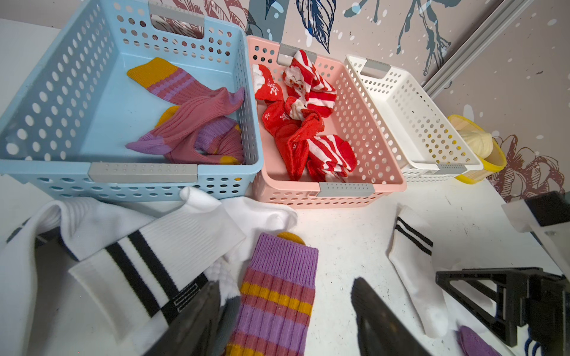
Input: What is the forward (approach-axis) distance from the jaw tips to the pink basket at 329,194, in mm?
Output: About 136 mm.
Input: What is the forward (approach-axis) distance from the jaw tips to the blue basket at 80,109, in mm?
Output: About 187 mm.
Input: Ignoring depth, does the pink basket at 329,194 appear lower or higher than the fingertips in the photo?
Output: Higher.
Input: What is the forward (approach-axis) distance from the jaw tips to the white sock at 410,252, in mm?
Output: About 173 mm.
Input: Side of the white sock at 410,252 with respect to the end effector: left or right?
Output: Right.
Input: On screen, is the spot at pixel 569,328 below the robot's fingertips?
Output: Yes.
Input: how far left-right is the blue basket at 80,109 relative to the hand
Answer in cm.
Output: 24.6 cm left.
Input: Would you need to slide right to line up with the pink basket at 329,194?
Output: Yes.
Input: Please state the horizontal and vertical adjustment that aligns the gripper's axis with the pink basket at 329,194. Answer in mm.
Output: 54 mm right, then 38 mm down.
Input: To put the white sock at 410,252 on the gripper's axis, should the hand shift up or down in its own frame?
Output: Down.
